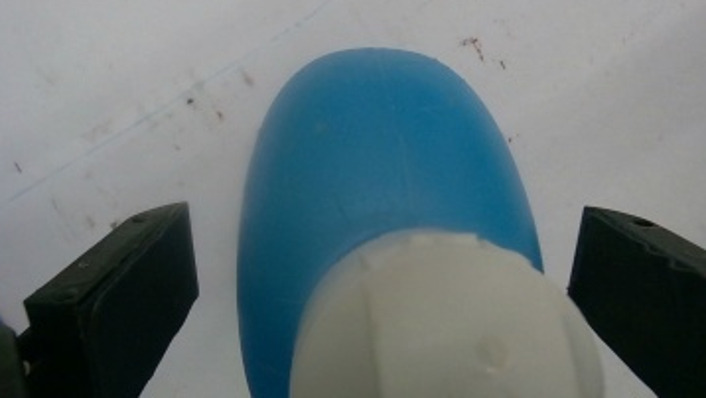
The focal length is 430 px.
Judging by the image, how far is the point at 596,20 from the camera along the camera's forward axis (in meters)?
0.241

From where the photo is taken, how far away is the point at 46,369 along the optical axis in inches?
2.40

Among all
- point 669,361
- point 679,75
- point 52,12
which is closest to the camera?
point 669,361

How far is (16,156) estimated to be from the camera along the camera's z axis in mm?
211

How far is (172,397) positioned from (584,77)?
28.4 centimetres

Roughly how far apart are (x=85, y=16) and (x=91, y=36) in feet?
0.034

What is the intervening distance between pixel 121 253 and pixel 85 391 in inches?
0.89

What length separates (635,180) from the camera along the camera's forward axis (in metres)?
0.247

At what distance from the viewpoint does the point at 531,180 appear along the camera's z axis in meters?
0.240

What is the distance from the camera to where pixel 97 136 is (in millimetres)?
215

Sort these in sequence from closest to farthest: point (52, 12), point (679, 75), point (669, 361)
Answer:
point (669, 361)
point (52, 12)
point (679, 75)

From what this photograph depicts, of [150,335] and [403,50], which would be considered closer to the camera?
[150,335]

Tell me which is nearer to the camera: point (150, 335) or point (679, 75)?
point (150, 335)

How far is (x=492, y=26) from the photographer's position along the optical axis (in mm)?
234

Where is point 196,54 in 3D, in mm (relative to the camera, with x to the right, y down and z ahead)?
(-82, -75, 218)

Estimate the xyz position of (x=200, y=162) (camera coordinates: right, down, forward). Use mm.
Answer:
(-80, -19, 220)

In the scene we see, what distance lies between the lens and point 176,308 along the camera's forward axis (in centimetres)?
9.1

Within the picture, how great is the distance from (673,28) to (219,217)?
0.274m

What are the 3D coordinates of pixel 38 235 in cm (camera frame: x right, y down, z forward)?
(-16.2, 1.9, 21.4)

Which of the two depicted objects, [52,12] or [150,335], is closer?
[150,335]

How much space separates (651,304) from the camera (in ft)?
0.254

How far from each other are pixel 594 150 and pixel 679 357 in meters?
0.197

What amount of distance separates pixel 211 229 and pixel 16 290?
0.343 feet
